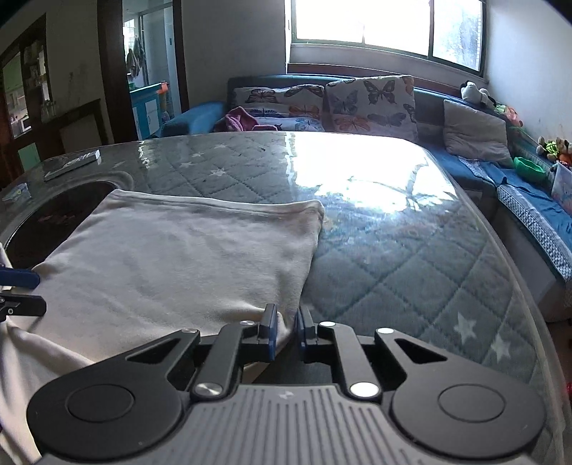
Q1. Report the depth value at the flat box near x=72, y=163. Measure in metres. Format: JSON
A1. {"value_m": 0.464}

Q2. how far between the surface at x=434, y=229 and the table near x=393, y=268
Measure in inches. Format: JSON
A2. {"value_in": 3.5}

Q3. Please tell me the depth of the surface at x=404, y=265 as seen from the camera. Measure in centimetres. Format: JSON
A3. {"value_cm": 21.7}

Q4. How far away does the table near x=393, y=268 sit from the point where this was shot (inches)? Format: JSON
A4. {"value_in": 8.4}

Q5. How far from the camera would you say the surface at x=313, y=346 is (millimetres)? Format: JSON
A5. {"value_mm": 93}

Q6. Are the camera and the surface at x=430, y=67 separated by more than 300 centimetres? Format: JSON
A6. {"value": false}

